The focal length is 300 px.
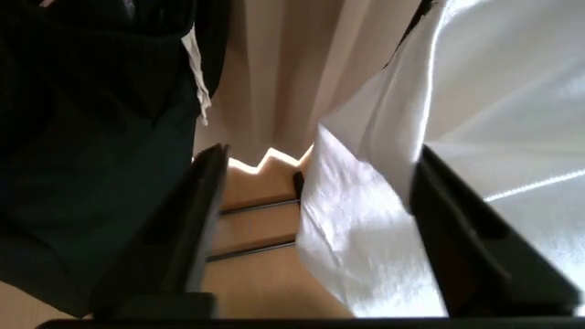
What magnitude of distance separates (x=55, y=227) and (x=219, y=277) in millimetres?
833

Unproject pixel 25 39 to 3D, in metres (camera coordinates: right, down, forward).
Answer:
(-0.184, -0.088, 0.203)

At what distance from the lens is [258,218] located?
1194 millimetres

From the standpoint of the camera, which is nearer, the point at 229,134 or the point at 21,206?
the point at 21,206

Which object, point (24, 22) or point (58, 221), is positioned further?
point (58, 221)

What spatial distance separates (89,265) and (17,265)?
0.270ft

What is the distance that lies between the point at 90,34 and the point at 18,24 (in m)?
0.04

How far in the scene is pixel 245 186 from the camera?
1.25 meters

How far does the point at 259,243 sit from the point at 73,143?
930 millimetres

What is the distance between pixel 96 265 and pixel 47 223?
105 millimetres

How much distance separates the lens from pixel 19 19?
0.19m

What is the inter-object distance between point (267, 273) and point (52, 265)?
0.84m

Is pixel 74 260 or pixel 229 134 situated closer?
pixel 74 260

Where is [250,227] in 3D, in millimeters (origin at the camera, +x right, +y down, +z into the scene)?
(-154, 239, 1174)

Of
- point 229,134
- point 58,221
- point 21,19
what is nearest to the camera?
point 21,19

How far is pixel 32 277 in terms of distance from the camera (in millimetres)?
296

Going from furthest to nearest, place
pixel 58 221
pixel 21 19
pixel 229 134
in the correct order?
pixel 229 134, pixel 58 221, pixel 21 19

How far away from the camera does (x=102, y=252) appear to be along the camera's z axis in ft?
1.21

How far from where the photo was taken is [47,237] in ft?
0.95

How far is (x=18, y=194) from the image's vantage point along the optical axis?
25.1cm

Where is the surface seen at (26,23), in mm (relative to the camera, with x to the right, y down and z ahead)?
(-173, -94, 192)

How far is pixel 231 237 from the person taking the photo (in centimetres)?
115.0

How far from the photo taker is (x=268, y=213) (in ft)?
3.96
